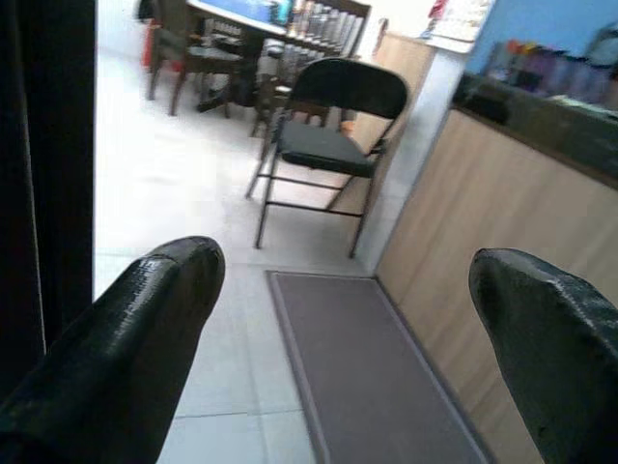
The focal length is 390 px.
Question: In terms of depth, which comes first from the camera: point (463, 401) or point (593, 364)?
Answer: Point (593, 364)

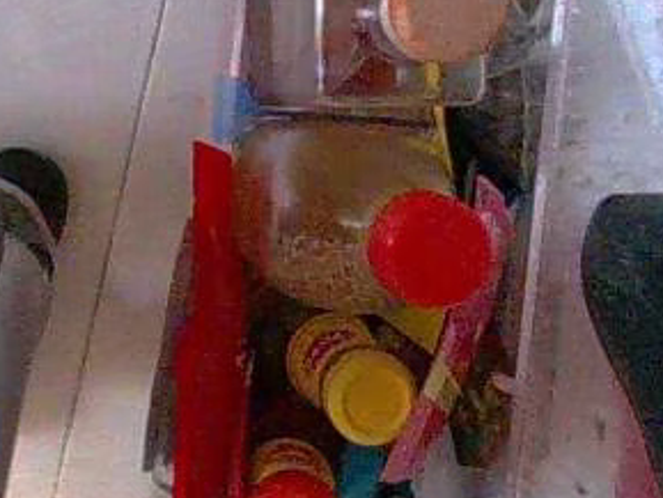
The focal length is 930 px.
Question: In terms of depth, which comes first from the camera: point (125, 95) or point (632, 359)?
Answer: Point (632, 359)

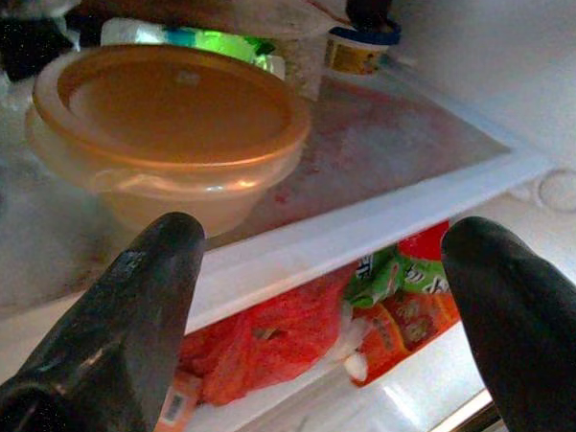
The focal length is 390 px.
Question: In terms of depth, which comes first from the camera: point (504, 253) or point (271, 342)?
Answer: Point (504, 253)

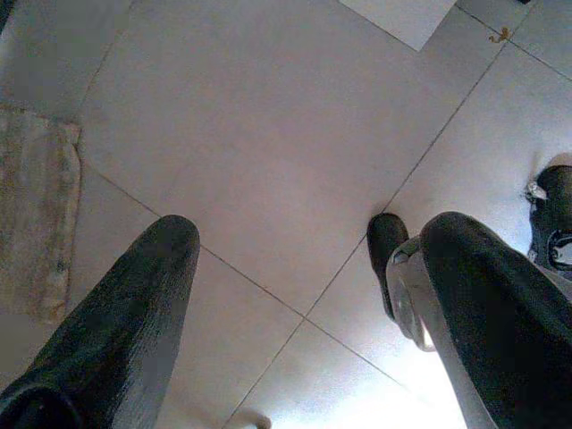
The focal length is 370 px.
Question: In terms of depth, which comes first from the camera: point (517, 240) or the worn mat @ (32, 214)?
Answer: Point (517, 240)

